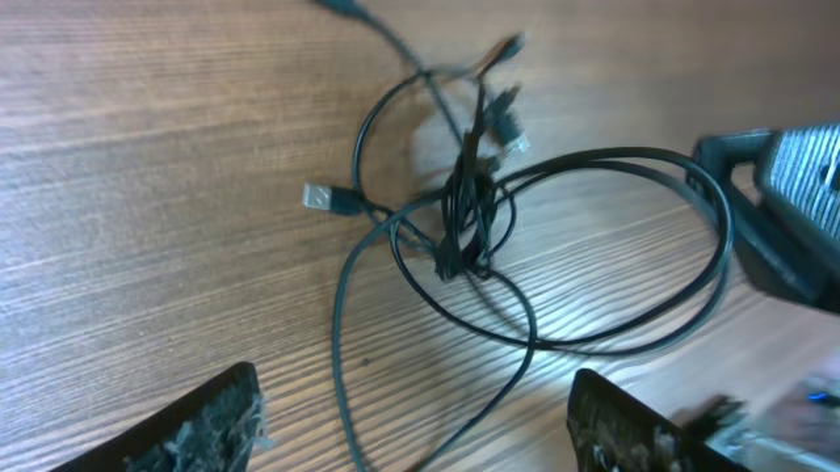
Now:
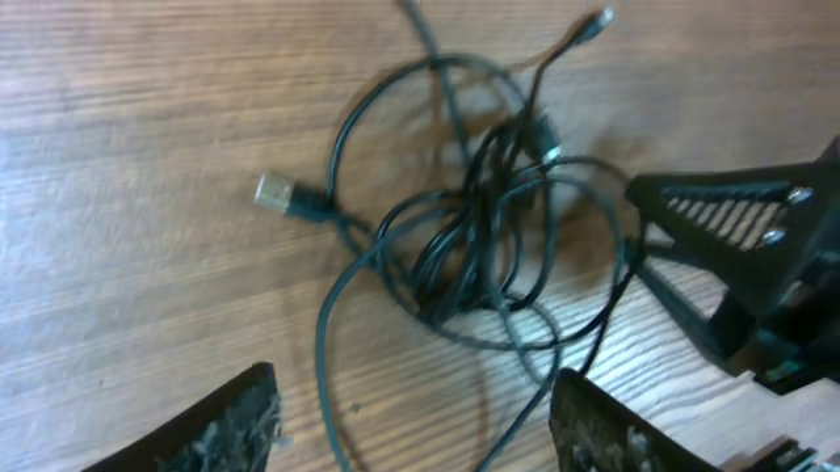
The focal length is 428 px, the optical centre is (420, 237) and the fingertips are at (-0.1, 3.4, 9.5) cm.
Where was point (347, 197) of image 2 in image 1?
[369, 193]
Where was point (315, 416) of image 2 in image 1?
[329, 371]
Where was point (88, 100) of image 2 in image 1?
[163, 120]
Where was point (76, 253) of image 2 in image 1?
[152, 237]
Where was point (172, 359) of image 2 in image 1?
[223, 322]
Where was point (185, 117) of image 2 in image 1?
[233, 131]
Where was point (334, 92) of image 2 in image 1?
[343, 108]
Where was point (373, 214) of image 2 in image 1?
[389, 202]
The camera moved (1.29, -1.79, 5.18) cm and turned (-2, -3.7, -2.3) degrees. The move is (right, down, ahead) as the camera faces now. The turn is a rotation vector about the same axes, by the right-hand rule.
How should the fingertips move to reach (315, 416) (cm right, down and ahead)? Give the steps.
Same point in image 1: (329, 371)
Lens distortion: small
Without the rotation = (329, 371) rotated by (2, 3.7, 2.3) degrees = (353, 350)
Shift in y = 350 - 416 = -66 px
Pixels from centre = 350 - 237 = 113 px
Depth = (focal length · move down - pixels from centre · move ahead) / shift = (428 · (-1.79) - 113 · 5.18) / (-66) = (-766.12 - 585.34) / (-66) = -1351.46 / (-66) = 20.5 cm
Right of the camera = (x - centre x) · depth / focal length = (315 - 420) · 20.5 / 428 = -5.0 cm
Down from the camera = (y - centre y) · depth / focal length = (416 - 237) · 20.5 / 428 = 8.6 cm
Offset = (right, down, depth) - fingertips = (-5.0, 8.6, 20.5) - (-0.1, 3.4, 9.5) = (-4.9, 5.2, 11.0) cm
Between the fingers? no
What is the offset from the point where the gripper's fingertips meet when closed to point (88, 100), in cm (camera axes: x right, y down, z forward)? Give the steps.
Same point in image 1: (163, 120)
Lens distortion: small
Without the rotation = (163, 120) rotated by (2, 3.7, 2.3) degrees = (202, 99)
Shift in x = 202 - 88 = 114 px
Pixels from centre = 202 - 420 = -218 px
Depth = (focal length · move right - pixels from centre · move ahead) / shift = (428 · 1.29 - (-218) · 5.18) / 114 = (552.12 - (-1129.24)) / 114 = 1681.36 / 114 = 14.7 cm
Right of the camera ≈ -11.6 cm
Down from the camera ≈ -4.8 cm
Offset = (right, down, depth) - fingertips = (-11.6, -4.8, 14.7) - (-0.1, 3.4, 9.5) = (-11.5, -8.2, 5.2) cm
Between the fingers? no
